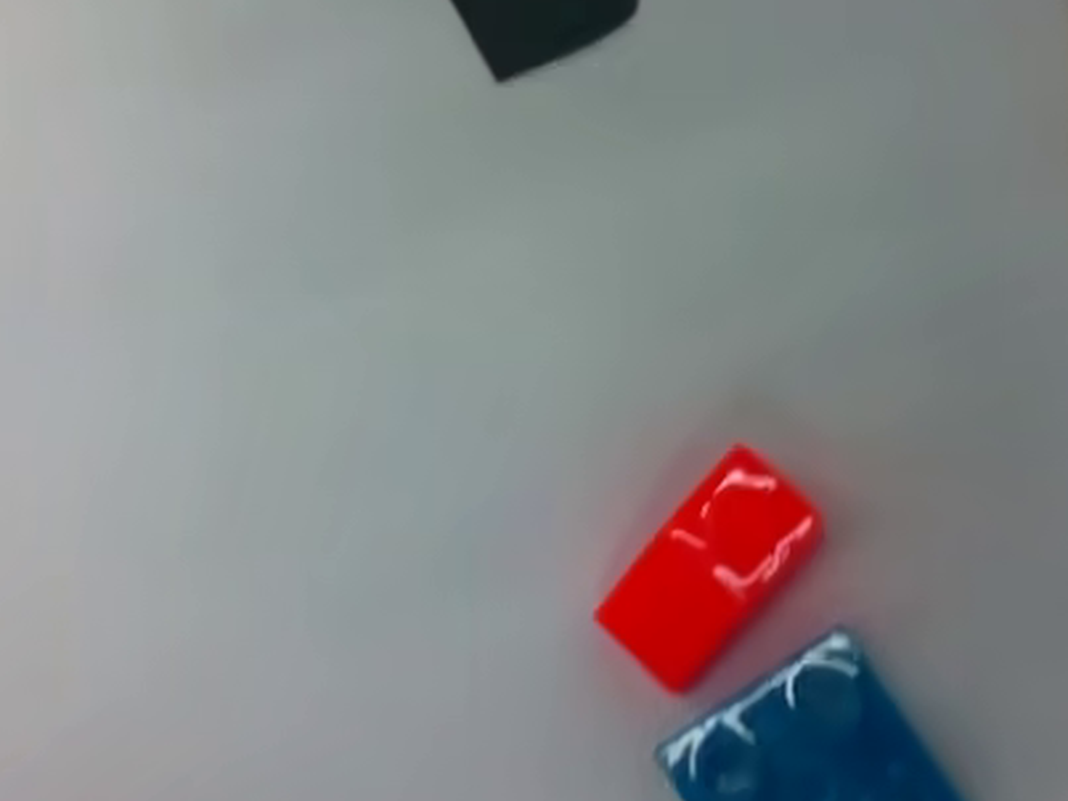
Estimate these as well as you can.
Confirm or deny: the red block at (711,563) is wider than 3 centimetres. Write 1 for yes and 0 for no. 0
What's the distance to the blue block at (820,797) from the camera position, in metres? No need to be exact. Estimated at 0.21 metres.
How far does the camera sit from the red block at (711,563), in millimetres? The camera is 213 millimetres from the red block at (711,563).
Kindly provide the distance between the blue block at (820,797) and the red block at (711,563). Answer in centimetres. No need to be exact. Roughly 3 centimetres in a straight line.
